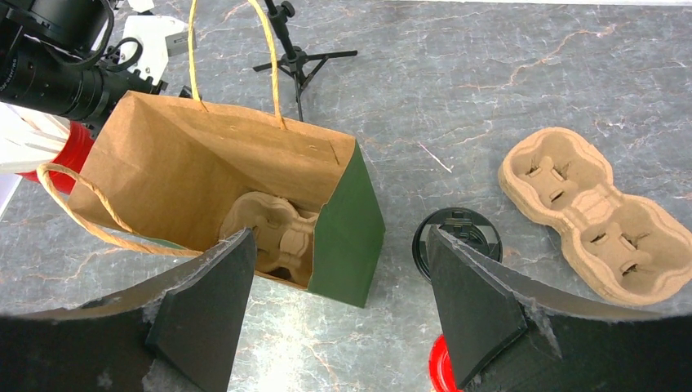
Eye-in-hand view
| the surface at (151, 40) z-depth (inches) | 14 |
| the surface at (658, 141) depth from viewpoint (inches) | 19 |
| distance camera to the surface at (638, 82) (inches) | 20 |
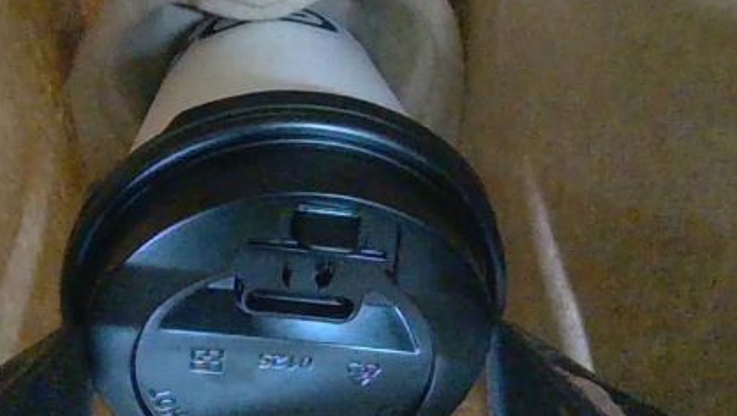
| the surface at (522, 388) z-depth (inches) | 5 |
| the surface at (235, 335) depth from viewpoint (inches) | 5 |
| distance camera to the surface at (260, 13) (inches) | 8 |
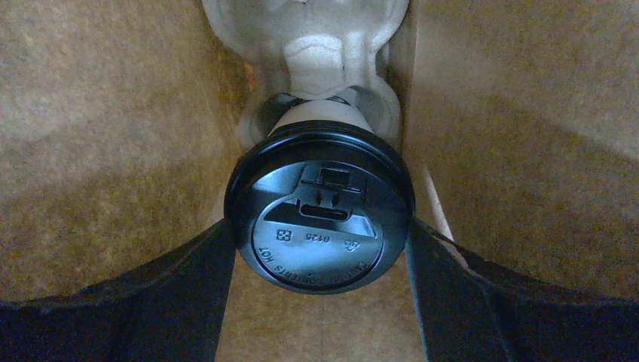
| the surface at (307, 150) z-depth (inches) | 5 |
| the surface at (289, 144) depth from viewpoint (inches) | 5 |
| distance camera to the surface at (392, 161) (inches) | 5 |
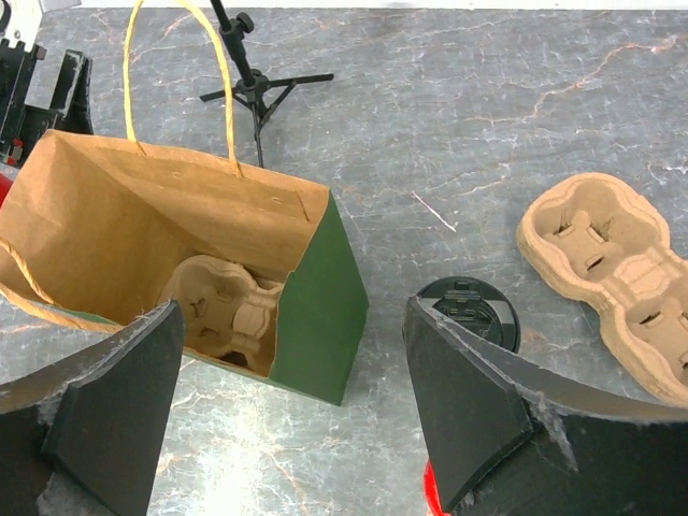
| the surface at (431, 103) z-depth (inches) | 24 |
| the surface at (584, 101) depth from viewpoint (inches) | 23 |
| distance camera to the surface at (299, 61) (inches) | 26 |
